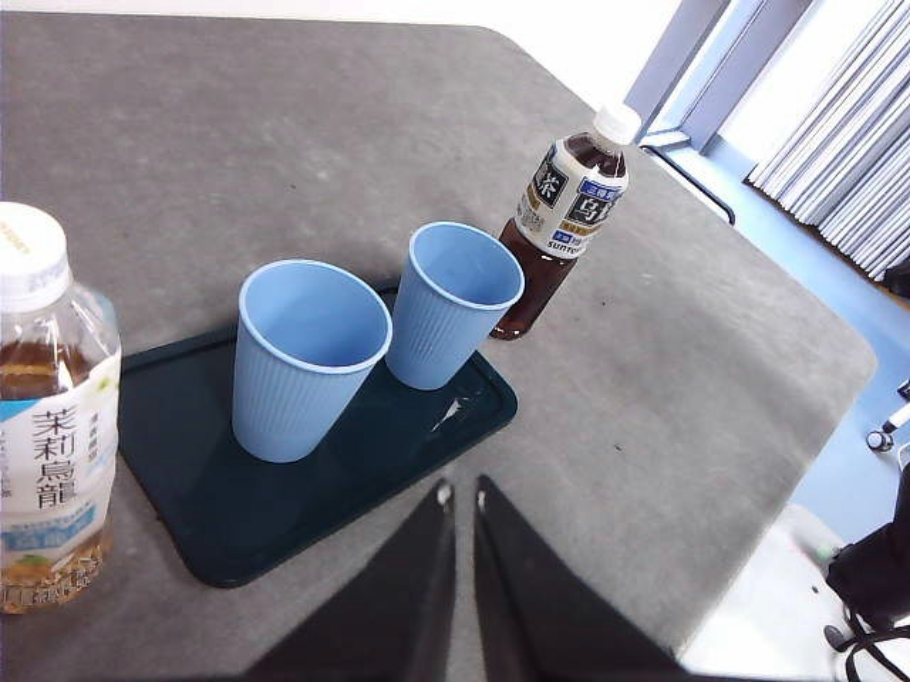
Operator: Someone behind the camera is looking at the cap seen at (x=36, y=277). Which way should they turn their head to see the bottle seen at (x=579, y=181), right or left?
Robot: Right
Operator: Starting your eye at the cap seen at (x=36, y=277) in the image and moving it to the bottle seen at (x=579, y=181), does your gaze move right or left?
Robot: Right
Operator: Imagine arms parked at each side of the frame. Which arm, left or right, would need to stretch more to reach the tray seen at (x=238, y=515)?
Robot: Right
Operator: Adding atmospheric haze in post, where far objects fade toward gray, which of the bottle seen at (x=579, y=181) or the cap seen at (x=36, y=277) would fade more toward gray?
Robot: The bottle
